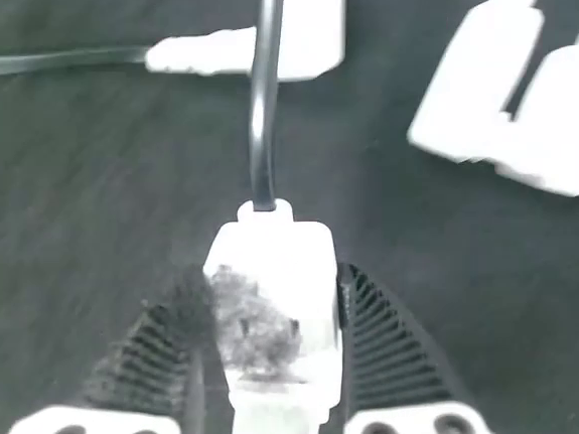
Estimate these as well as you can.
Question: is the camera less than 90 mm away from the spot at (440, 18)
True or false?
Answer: false

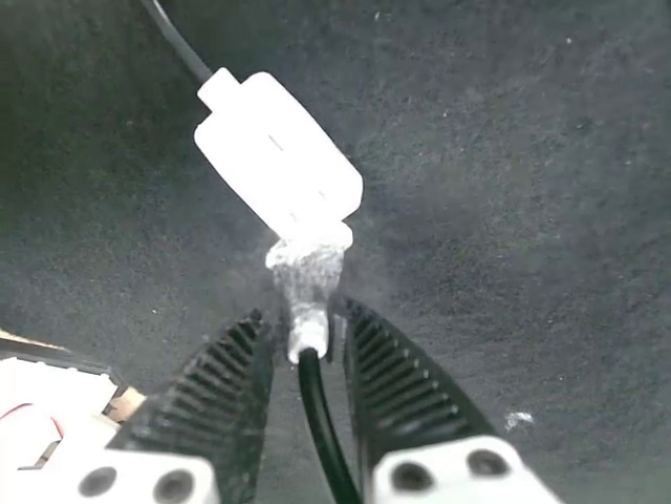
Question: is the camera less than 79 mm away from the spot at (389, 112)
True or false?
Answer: false

